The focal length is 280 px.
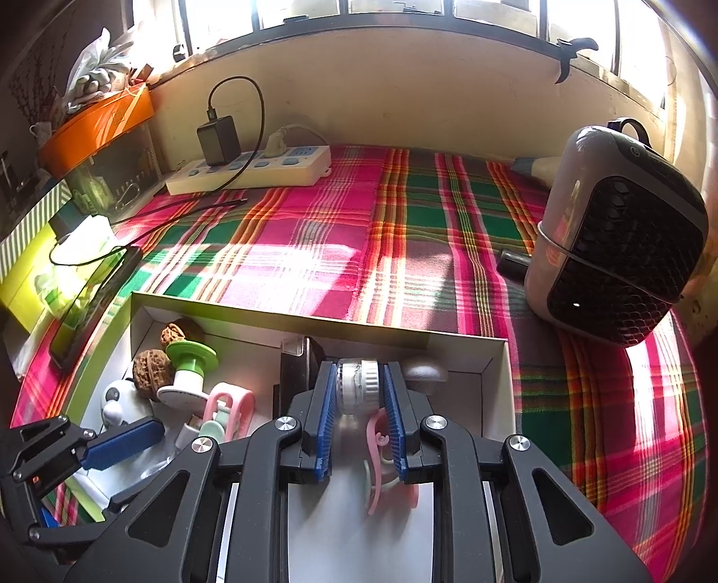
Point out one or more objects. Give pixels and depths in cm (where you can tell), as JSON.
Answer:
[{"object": "white power strip", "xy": [255, 167], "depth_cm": 29.3}, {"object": "plaid cloth", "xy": [336, 251], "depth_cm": 21.4}, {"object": "grey heater", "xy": [618, 251]}, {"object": "small white round jar", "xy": [359, 389], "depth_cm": 11.3}]

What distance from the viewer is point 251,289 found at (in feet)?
0.633

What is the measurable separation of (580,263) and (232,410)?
0.194 meters

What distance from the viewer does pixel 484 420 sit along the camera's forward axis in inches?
4.76

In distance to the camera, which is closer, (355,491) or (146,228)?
(355,491)

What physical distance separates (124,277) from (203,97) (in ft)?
1.126

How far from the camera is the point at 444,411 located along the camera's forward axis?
129 mm

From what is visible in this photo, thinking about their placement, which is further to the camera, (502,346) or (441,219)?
(441,219)

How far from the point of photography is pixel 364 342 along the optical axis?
131 millimetres

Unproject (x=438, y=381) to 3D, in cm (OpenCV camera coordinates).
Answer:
(3.7, 3.7, 11.9)

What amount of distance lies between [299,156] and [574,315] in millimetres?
321

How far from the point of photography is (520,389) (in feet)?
0.437

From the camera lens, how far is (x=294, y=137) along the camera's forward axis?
345 mm

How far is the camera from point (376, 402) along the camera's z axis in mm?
113

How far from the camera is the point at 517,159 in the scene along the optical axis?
29.9cm

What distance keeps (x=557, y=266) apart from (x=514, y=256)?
6.9 cm

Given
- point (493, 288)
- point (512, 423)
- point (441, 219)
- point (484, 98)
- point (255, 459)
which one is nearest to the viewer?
point (255, 459)

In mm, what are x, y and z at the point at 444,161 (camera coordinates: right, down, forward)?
(121, -191, 332)
